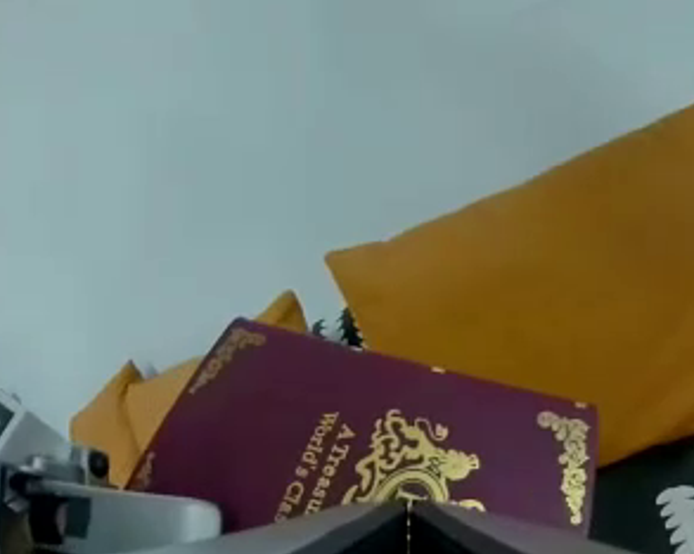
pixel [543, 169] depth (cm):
48.9
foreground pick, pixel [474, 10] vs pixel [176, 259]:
pixel [474, 10]
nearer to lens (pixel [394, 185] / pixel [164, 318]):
pixel [394, 185]
